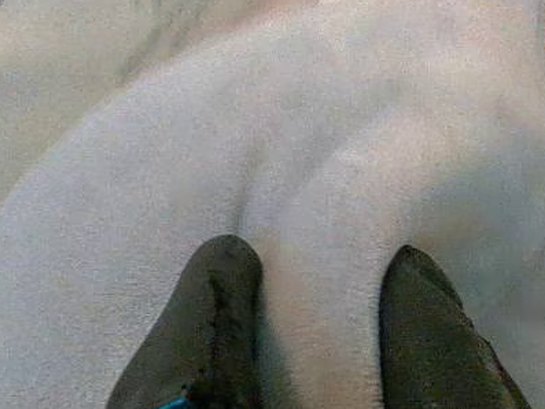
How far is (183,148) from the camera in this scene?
13.0cm

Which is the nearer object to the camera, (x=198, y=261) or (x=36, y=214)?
(x=198, y=261)

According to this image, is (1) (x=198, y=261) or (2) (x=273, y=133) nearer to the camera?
(1) (x=198, y=261)

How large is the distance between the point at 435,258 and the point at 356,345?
3.0cm

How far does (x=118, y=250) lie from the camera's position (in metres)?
0.115

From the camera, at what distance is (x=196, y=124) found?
0.443 ft

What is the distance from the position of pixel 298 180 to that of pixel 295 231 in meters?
0.016

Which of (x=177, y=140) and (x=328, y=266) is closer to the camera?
(x=328, y=266)

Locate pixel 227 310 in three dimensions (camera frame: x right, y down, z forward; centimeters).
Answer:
(-0.6, 1.4, 7.4)

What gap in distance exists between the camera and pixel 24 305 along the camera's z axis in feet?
0.369

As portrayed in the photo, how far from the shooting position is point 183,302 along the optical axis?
0.076 metres

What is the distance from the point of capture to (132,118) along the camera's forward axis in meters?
0.142

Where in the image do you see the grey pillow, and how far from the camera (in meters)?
(369,132), 0.110 meters

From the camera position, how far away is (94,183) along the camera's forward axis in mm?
130

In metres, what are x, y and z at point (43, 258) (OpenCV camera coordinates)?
(-0.050, 0.012, 0.119)

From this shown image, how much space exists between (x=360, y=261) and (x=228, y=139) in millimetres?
57

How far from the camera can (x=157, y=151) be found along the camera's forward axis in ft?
0.432
